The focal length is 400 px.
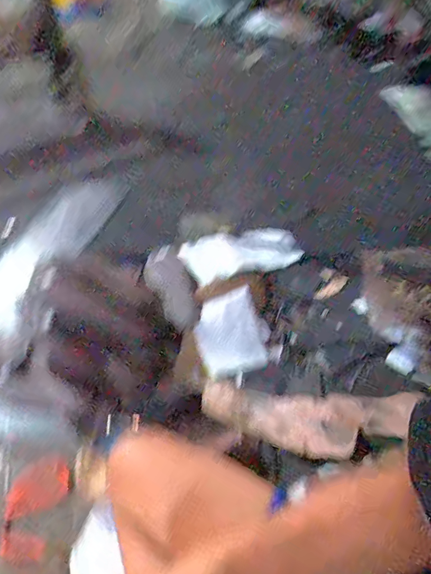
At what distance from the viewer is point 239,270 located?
959 millimetres

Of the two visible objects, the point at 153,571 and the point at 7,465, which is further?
the point at 7,465

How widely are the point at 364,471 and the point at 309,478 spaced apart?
0.08m

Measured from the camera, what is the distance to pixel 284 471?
610mm

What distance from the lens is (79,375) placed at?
0.72m

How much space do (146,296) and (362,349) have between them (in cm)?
45.1

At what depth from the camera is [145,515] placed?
50.3 centimetres

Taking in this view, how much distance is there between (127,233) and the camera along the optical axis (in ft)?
3.16

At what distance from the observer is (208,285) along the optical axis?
0.85 m

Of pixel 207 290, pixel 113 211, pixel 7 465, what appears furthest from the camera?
pixel 113 211

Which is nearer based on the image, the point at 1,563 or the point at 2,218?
the point at 1,563

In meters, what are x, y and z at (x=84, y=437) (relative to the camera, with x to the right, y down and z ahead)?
(-0.212, 0.244, 0.650)

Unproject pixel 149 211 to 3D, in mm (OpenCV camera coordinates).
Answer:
(-153, -176, 944)

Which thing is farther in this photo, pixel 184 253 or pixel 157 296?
pixel 184 253

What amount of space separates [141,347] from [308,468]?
0.35 m

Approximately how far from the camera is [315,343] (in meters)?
0.82

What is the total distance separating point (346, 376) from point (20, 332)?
2.102 ft

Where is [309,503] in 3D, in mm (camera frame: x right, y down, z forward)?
(135, 311, 573)

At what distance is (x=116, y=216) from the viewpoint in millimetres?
957

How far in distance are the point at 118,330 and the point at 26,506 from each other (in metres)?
0.30

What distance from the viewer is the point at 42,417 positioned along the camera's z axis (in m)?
0.69

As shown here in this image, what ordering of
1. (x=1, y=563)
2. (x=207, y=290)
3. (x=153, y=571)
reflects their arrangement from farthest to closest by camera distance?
(x=207, y=290) > (x=1, y=563) > (x=153, y=571)

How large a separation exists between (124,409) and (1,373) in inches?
9.95
